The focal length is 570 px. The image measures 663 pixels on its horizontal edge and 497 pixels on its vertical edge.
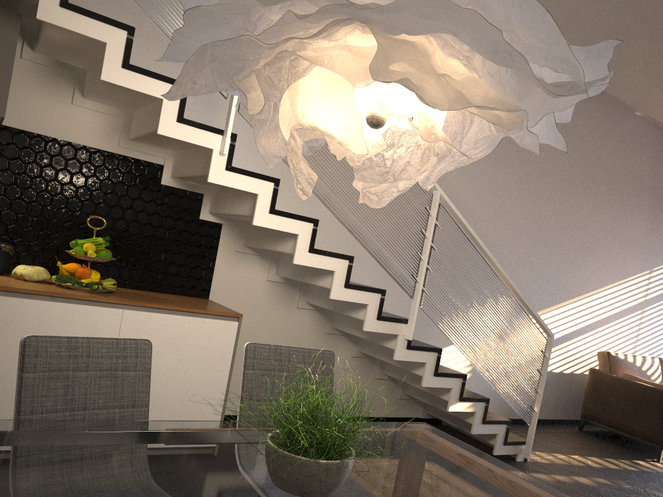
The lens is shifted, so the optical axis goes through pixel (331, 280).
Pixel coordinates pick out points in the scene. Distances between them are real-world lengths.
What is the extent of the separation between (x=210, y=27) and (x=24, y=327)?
215 centimetres

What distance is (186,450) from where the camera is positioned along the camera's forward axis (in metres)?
1.59

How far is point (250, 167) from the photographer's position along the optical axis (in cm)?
404

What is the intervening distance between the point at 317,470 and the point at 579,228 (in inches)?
216

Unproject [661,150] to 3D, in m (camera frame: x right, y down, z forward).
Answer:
(3.87, -1.52, 6.72)

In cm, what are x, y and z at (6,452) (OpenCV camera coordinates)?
(-77, 41, 136)

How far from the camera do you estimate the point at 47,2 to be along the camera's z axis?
98.1 inches

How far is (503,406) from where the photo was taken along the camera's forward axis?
229 inches

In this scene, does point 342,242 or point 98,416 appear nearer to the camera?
point 98,416

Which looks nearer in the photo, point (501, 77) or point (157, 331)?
point (501, 77)

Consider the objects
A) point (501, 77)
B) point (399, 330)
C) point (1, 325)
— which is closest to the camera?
point (501, 77)

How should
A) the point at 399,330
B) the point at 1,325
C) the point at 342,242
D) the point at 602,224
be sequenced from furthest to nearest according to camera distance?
1. the point at 602,224
2. the point at 342,242
3. the point at 399,330
4. the point at 1,325

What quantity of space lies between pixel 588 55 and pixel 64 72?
10.2ft

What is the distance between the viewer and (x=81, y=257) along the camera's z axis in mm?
3150

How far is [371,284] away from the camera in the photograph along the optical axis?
186 inches

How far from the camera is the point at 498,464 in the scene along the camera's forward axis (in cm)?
201

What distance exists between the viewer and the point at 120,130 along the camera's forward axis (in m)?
3.55

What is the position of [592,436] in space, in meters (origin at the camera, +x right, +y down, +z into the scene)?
(2.75, 1.65, 6.06)

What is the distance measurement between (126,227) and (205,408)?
125cm

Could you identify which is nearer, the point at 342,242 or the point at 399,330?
the point at 399,330

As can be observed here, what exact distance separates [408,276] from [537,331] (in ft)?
4.62

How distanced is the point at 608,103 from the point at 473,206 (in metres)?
2.21

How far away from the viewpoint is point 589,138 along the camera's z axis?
19.6 ft
